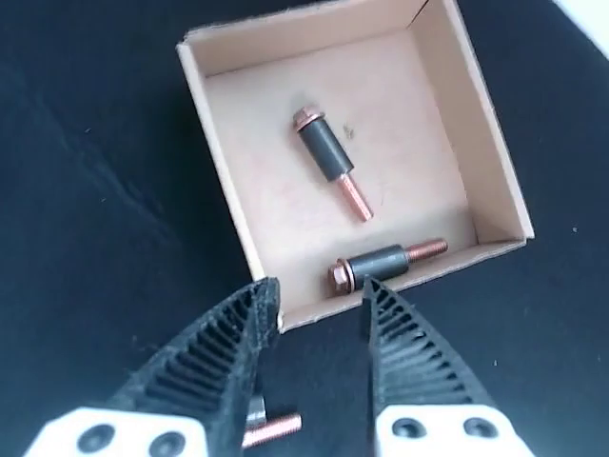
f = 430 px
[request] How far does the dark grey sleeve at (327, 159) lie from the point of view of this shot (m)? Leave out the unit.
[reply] 0.256
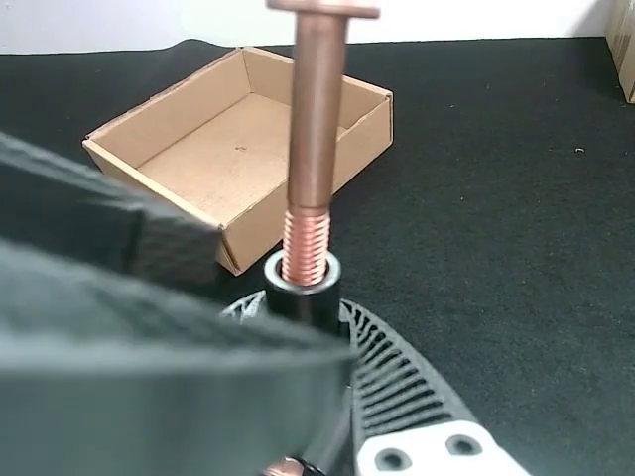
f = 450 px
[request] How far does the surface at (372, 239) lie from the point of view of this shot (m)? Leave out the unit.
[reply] 0.286
